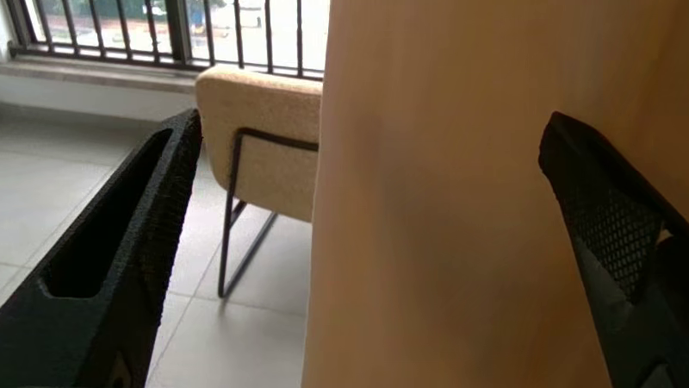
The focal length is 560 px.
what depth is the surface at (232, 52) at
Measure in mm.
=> About 2261 mm from the camera.
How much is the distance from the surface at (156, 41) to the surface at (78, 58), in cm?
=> Just about 37.7 cm.
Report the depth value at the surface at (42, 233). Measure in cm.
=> Roughly 191.8 cm from the viewpoint.
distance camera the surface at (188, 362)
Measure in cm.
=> That's 156.0 cm.
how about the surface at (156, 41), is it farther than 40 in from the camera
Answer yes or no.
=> Yes.
